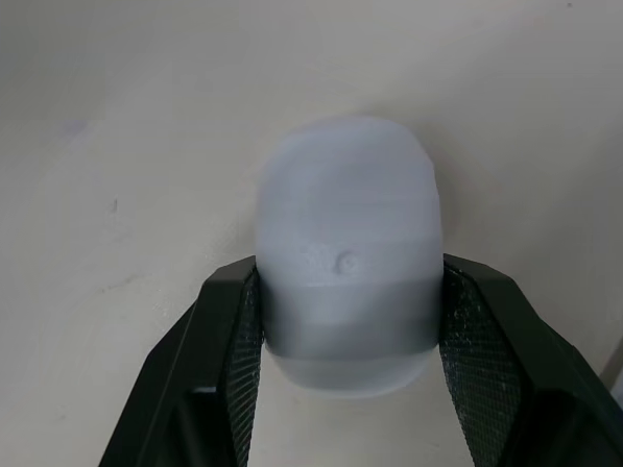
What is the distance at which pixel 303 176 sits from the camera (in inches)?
3.26

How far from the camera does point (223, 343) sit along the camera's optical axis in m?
0.06

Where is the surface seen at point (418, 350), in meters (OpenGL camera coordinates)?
(0.022, -0.024, -0.083)

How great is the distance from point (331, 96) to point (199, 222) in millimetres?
48

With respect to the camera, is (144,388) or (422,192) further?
(422,192)

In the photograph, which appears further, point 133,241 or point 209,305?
point 133,241

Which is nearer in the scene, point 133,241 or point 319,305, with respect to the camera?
point 319,305

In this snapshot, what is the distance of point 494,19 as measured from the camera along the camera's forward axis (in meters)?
0.11

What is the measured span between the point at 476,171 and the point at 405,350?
46 mm

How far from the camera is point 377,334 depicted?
8.1cm

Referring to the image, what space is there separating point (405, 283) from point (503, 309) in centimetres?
1.9

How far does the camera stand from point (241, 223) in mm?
104

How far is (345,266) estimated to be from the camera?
8.0cm

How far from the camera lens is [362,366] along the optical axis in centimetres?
8.2

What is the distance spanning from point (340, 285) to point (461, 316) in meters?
0.02

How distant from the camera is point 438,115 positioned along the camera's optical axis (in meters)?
0.10

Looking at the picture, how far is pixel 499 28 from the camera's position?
0.11 meters

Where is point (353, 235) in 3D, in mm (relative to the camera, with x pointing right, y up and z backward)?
(8, 0, -80)

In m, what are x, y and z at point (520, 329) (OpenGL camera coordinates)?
(0.033, -0.015, -0.064)

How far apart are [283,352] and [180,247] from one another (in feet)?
0.14

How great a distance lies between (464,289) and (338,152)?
0.04 metres
